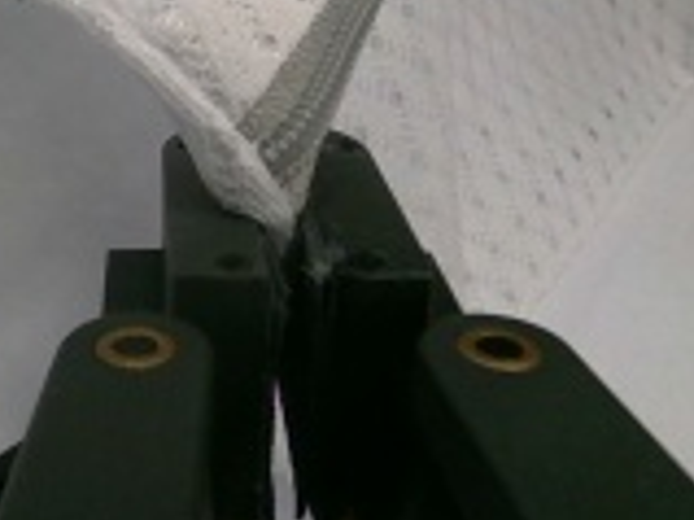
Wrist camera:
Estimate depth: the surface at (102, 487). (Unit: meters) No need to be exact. That's 0.06 meters.
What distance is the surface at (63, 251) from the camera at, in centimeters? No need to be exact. Depth: 12 centimeters.
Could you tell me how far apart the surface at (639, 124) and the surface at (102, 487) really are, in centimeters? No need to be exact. They're about 16 centimeters apart.
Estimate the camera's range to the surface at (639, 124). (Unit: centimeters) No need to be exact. Estimated at 19 centimeters.
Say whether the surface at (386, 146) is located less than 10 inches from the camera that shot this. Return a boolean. true
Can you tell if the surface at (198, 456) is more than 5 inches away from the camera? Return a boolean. false
